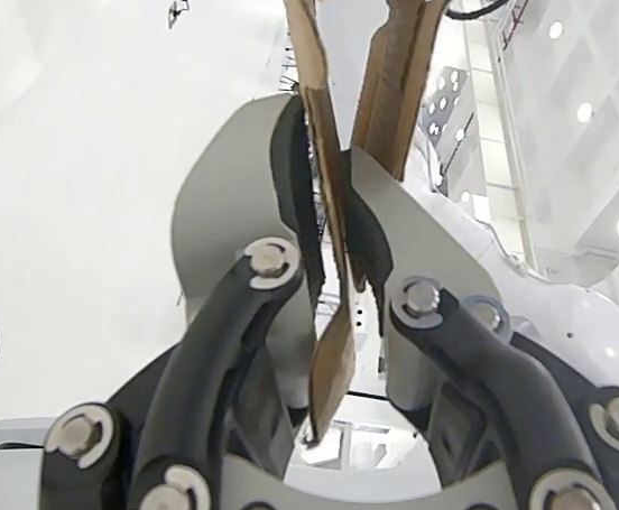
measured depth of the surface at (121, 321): 11ft
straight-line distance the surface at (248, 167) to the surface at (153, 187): 11ft
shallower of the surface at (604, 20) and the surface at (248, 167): the surface at (248, 167)
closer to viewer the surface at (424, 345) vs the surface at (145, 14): the surface at (424, 345)
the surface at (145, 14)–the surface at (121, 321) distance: 6ft
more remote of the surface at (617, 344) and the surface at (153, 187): the surface at (153, 187)
